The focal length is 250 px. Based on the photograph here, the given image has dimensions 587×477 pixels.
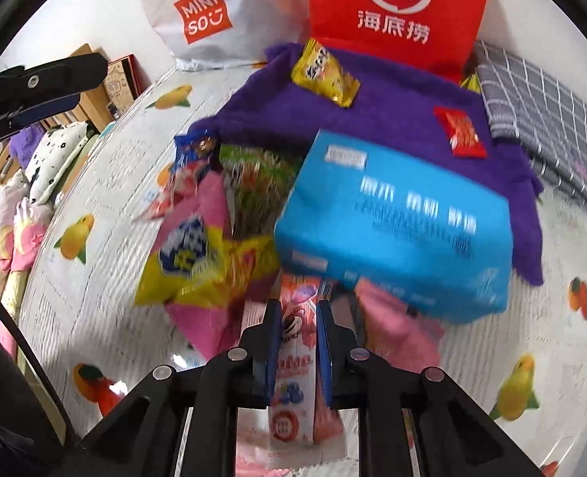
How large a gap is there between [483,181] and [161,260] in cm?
29.7

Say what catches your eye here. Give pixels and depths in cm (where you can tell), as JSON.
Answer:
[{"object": "green packet", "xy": [254, 180], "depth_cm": 15.6}, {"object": "pink-and-yellow bag", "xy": [197, 260], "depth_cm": 12.9}, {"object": "pink snack packet", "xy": [293, 392]}, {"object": "blue box", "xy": [396, 228], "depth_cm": 12.5}]

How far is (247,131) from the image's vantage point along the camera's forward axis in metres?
0.20

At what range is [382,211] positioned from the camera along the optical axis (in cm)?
12.9

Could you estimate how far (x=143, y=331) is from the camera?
163 millimetres

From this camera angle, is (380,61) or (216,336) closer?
(216,336)

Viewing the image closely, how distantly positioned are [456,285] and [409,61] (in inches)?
12.22

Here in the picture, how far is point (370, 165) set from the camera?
0.467ft

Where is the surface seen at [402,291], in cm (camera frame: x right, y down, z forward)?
(6.6, 3.2, 13.7)

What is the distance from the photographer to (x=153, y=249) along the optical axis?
14.3 cm

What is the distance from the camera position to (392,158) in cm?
14.5

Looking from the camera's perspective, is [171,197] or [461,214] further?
[171,197]

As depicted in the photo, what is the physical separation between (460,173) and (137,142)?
0.39 metres

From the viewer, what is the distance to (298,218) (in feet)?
0.44

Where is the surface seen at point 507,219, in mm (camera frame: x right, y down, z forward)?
(150, -15, 124)

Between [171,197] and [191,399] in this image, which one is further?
[171,197]

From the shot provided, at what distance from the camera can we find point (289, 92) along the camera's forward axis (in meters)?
0.27

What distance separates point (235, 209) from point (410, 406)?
15.6 centimetres
